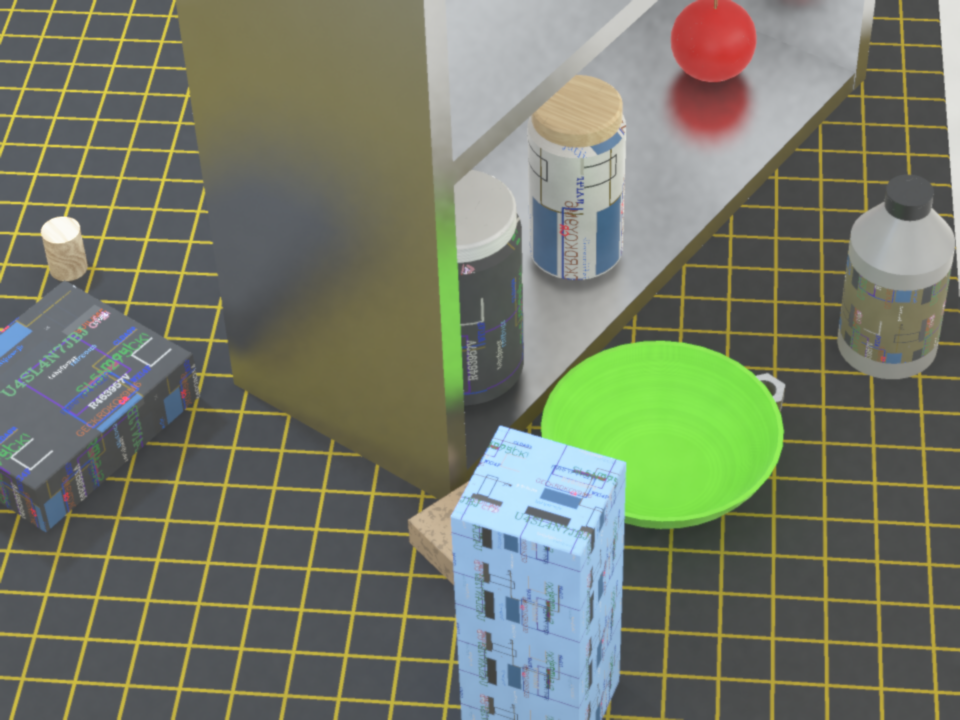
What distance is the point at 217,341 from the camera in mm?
1570

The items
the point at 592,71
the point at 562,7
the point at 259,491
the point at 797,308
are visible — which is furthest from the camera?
the point at 592,71

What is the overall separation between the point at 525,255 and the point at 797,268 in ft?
0.630

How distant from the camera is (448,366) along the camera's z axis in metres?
1.373

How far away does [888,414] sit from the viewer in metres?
1.508

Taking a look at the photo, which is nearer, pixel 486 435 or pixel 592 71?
pixel 486 435

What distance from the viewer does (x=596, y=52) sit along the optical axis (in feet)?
4.449

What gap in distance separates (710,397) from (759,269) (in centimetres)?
14.9

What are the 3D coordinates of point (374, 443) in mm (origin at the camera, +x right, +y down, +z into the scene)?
(-68, 54, 1474)

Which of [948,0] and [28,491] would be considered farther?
[948,0]

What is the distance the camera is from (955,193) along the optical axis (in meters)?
3.037

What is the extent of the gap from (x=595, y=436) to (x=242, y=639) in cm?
26.8

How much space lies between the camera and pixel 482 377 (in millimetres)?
1475

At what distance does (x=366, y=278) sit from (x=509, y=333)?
13.7 centimetres

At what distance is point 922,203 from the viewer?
1442mm

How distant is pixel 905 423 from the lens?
1.502m

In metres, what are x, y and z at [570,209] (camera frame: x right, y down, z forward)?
(0.060, -0.100, 1.522)
